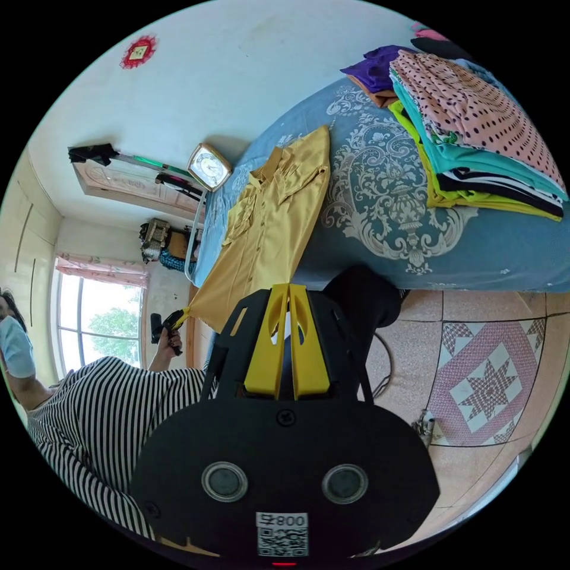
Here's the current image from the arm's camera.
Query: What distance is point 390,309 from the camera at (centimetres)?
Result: 31.9 centimetres
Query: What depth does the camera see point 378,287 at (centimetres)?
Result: 28.8 centimetres
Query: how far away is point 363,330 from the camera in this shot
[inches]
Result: 10.8 inches
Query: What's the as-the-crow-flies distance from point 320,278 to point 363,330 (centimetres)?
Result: 16.0 centimetres
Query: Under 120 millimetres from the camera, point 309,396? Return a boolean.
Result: true
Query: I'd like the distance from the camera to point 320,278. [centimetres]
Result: 38.4 centimetres
